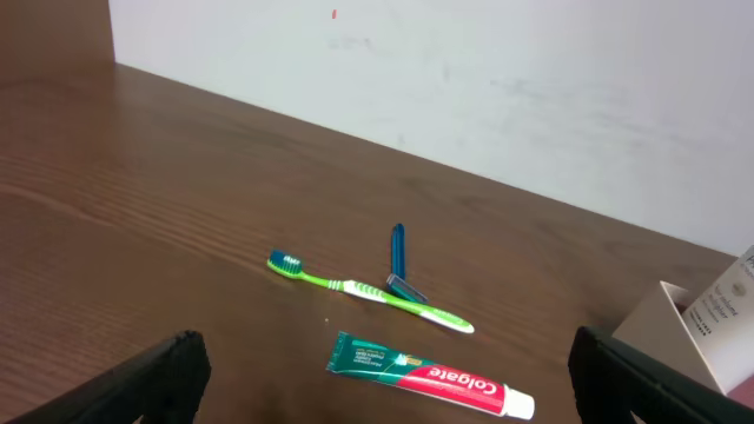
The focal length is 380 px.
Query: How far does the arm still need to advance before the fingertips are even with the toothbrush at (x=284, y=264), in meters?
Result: Approx. 0.205m.
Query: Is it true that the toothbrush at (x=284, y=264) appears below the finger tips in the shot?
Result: No.
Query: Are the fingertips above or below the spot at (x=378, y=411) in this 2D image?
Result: In the 2D image, the fingertips are above the spot at (x=378, y=411).
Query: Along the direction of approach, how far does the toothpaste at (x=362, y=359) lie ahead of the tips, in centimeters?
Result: That'd be 12.5cm.
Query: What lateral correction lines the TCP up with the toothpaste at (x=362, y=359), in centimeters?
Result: Close to 1.2cm left.
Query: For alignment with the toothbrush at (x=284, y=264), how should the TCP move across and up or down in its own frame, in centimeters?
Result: Move 8.1cm left and 11.2cm down.
